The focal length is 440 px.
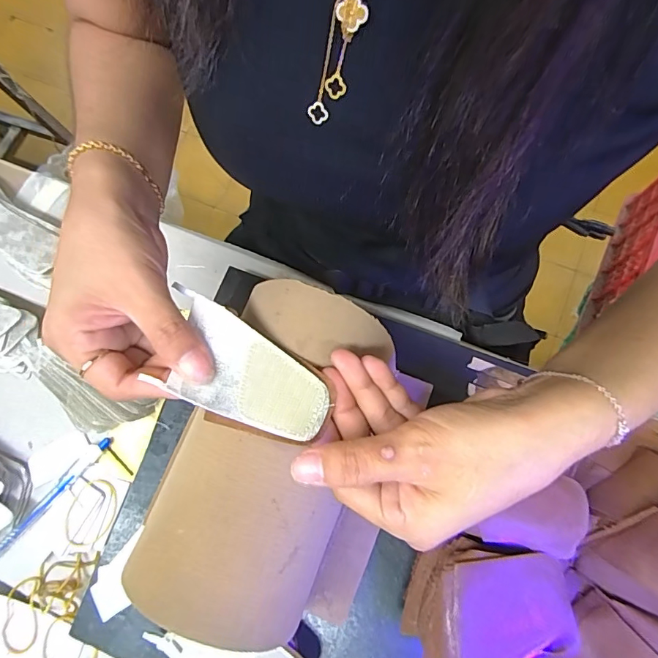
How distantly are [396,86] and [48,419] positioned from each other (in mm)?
381

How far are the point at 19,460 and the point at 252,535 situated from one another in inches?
10.54

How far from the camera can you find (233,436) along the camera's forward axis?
0.742 ft

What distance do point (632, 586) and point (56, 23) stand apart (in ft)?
7.299

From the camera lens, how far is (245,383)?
8.79 inches

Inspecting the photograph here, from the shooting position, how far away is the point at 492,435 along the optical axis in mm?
185

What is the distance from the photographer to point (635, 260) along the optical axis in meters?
0.708

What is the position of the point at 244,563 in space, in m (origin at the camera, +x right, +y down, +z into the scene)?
(-0.041, 0.113, 0.210)

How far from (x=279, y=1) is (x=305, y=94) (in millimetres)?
36

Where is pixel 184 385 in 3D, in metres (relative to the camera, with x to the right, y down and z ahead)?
(-0.072, 0.028, 0.218)

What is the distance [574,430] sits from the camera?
18.8 centimetres

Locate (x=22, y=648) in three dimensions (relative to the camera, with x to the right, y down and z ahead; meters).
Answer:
(-0.230, 0.240, 0.325)

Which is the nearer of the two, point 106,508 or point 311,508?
point 311,508

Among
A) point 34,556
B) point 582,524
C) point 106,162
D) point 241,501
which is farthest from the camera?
point 34,556

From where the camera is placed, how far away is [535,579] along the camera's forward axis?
26.9 centimetres

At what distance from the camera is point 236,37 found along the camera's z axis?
194mm

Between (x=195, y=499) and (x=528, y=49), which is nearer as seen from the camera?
(x=528, y=49)

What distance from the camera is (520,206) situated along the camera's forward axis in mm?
202

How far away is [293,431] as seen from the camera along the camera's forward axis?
21.8cm

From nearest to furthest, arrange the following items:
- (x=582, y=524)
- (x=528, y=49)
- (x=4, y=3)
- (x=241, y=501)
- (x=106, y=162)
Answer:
1. (x=528, y=49)
2. (x=241, y=501)
3. (x=106, y=162)
4. (x=582, y=524)
5. (x=4, y=3)

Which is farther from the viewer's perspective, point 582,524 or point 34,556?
point 34,556

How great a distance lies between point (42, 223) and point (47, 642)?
1.123 feet
